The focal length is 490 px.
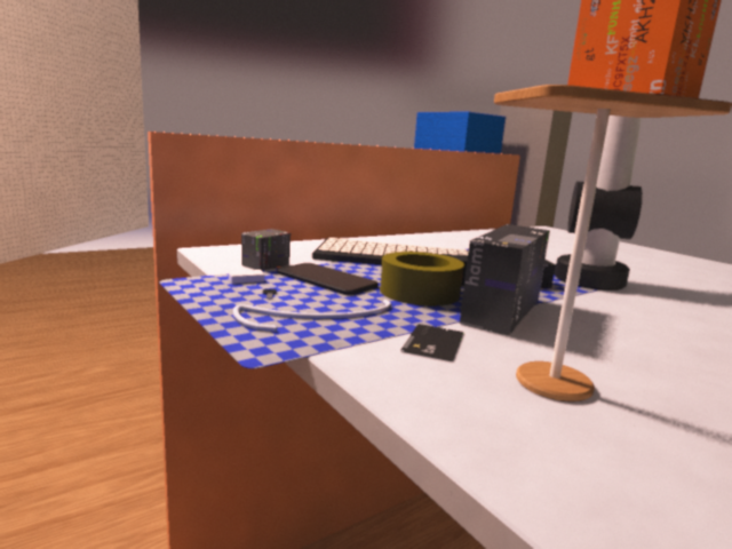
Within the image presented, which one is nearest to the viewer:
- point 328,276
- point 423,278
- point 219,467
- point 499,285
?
point 499,285

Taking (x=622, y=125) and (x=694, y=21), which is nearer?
(x=694, y=21)

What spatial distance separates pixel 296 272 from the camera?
0.724 m

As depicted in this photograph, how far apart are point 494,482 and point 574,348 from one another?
27.3cm

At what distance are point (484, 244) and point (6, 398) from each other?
226.5cm

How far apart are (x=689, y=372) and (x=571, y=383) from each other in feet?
0.513

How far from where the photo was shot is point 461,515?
1.011 feet

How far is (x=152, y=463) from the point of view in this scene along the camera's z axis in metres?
1.696

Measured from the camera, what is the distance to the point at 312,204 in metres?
1.134

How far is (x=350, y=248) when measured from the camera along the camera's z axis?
0.868m

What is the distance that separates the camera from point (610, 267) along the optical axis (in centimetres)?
78.1

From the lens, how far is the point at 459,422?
37.4 centimetres

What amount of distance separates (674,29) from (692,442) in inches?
11.67

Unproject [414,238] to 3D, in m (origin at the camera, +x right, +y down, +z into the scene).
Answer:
(0.110, -0.081, 1.102)

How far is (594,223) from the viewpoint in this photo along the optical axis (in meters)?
0.766

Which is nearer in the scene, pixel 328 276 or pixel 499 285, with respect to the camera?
pixel 499 285

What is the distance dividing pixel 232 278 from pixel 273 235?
0.387 feet

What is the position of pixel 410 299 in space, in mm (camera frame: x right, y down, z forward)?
(58, 32, 640)

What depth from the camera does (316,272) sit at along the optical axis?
0.731 meters

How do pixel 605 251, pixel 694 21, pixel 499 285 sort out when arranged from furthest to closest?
pixel 605 251 > pixel 499 285 > pixel 694 21

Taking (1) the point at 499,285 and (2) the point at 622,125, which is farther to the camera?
(2) the point at 622,125

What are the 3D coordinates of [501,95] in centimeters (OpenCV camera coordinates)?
(10.8, -14.3, 39.1)
